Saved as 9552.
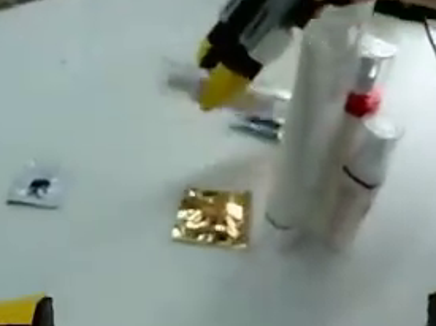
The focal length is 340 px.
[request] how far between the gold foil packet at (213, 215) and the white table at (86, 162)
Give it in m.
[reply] My estimate is 0.146 meters.
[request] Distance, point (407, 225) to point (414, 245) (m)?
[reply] I'd say 0.026 meters.
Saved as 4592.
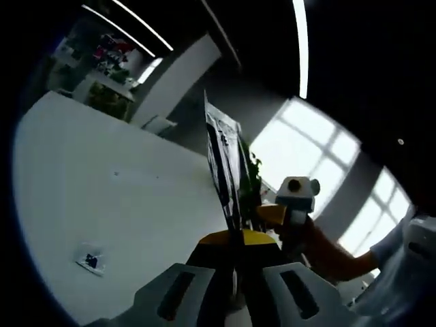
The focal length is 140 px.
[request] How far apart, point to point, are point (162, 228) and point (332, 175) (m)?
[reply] Somewhere around 2.500 meters.
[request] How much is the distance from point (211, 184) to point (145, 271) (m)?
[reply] Roughly 0.782 meters in a straight line.
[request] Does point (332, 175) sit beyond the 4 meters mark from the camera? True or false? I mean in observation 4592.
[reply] False.
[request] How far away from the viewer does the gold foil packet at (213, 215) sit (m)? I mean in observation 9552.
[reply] Maybe 0.291 meters.
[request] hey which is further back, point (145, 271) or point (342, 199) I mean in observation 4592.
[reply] Point (342, 199) is further away.
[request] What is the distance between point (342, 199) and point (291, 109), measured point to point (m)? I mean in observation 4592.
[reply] roughly 1.870 meters
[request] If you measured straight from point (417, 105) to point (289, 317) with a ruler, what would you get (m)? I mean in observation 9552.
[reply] approx 0.440 meters
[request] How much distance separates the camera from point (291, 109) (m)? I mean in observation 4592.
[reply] Estimated at 2.382 meters.
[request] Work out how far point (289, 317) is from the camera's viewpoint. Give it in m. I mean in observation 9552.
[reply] 0.222 meters.
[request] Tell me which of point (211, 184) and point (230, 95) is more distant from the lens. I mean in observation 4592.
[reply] My answer is point (230, 95).
